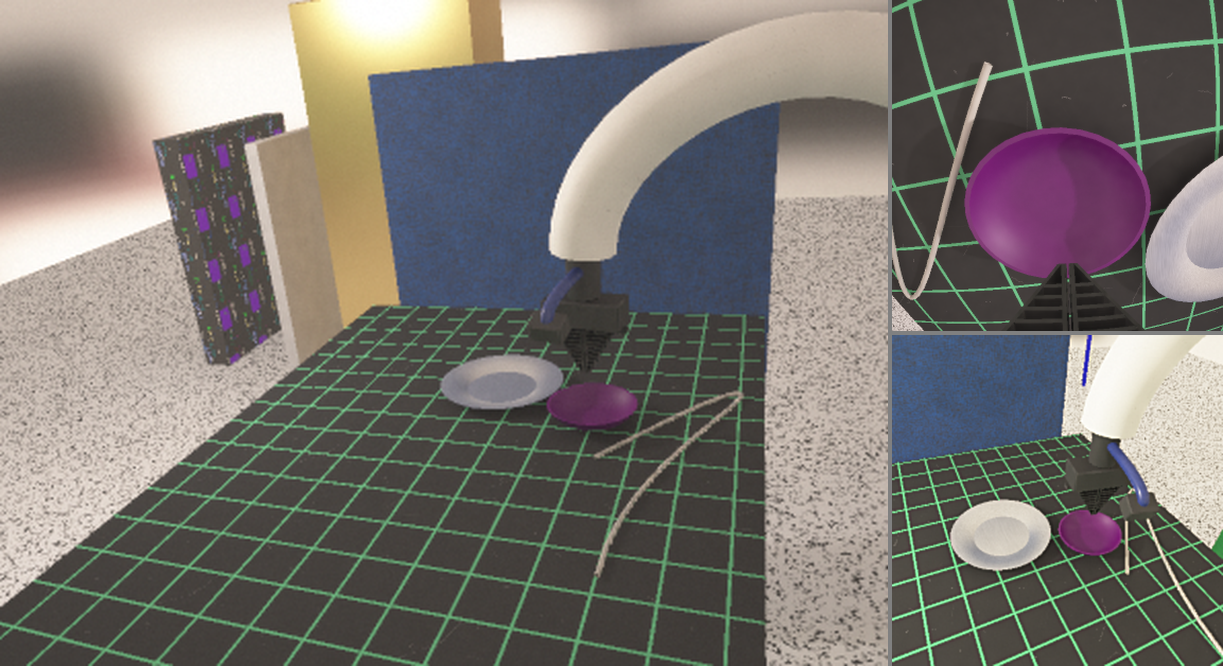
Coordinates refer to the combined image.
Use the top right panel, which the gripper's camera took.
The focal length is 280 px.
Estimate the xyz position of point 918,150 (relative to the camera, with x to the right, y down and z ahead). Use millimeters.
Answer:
(-91, -10, 169)

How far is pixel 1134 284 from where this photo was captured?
231 mm

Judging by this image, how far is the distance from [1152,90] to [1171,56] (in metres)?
0.023

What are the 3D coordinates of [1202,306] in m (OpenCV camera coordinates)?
(0.159, 0.158, 0.259)

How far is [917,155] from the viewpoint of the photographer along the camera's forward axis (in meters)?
0.171

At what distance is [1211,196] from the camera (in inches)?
7.13

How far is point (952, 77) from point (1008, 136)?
4.8cm

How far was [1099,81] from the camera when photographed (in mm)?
152

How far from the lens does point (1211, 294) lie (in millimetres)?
227

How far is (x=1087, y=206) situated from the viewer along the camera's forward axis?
0.607 feet

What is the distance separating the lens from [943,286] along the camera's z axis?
0.761 feet

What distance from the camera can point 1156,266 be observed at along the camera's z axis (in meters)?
0.203
